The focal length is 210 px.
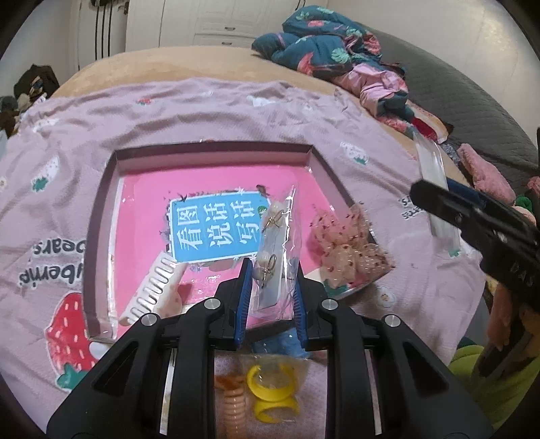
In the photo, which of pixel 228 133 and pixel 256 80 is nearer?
pixel 228 133

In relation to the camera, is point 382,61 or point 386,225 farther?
point 382,61

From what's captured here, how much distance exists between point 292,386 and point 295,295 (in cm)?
9.1

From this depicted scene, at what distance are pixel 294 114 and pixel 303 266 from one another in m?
0.359

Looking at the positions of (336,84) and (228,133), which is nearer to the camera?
(228,133)

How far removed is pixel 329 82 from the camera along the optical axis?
94.4cm

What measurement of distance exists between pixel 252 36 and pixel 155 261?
2749mm

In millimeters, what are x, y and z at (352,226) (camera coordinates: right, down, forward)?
(100, 14, 236)

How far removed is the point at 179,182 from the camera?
0.818ft

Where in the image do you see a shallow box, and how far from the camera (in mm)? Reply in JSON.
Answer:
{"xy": [101, 216], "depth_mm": 167}

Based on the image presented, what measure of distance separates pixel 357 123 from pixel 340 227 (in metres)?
0.462

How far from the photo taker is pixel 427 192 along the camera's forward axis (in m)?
0.102

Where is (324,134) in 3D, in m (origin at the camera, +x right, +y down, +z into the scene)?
(0.118, -0.173, 0.411)

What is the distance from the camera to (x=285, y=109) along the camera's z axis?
43.9cm

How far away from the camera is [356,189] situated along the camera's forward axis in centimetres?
32.7

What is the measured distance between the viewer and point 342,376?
0.042m

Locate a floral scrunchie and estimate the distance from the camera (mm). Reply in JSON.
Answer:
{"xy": [347, 246], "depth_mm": 211}

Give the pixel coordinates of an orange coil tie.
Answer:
(233, 402)

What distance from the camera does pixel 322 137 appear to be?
0.396 meters

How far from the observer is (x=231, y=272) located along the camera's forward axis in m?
0.198
